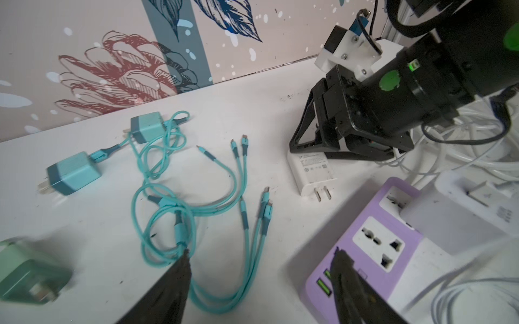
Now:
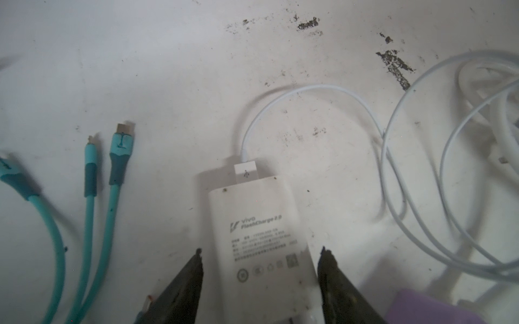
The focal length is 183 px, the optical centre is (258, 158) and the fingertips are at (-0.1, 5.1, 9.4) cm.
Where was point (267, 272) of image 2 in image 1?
[315, 169]
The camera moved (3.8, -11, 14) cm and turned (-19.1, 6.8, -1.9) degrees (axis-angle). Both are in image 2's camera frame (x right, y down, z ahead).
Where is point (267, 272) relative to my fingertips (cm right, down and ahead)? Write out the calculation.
In image 1: (315, 169)
Lens distortion: small
Corrected for the turn = (315, 169) rotated by (19.1, -6.8, 1.9) degrees = (294, 109)
Parallax in y = 109 - 272 = -163 px
Pixels from centre = 109 - 158 = -49 px
Depth = (focal length * move down - pixels from centre * move ahead) / parallax = (183 * (-11) - (-49) * 14) / (-163) = (-2013 - (-686)) / (-163) = -1327 / (-163) = 8.1 cm
Right of the camera: about 0.4 cm
Down from the camera: about 4.8 cm
From the fingertips = (right, down, depth) - fingertips = (0.4, 4.8, 8.1) - (-0.1, 5.1, 9.4) = (0.5, -0.3, -1.3) cm
Between the fingers? yes
